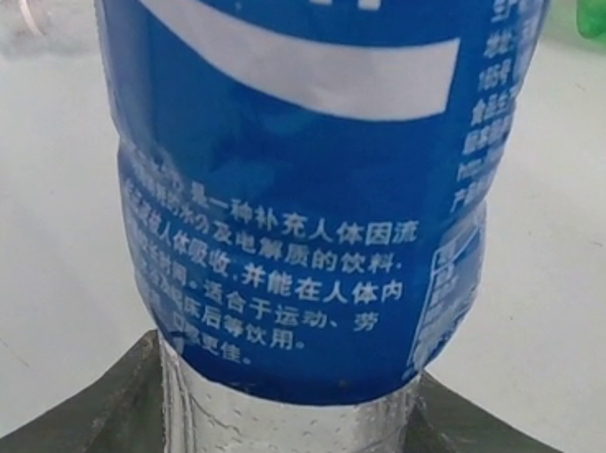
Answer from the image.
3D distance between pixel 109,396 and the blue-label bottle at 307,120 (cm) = 6.5
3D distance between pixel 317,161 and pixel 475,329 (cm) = 26.7
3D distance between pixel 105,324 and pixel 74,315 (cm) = 2.0
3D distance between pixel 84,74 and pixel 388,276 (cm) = 42.8
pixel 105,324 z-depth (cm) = 33.2
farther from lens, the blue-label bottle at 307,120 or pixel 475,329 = pixel 475,329
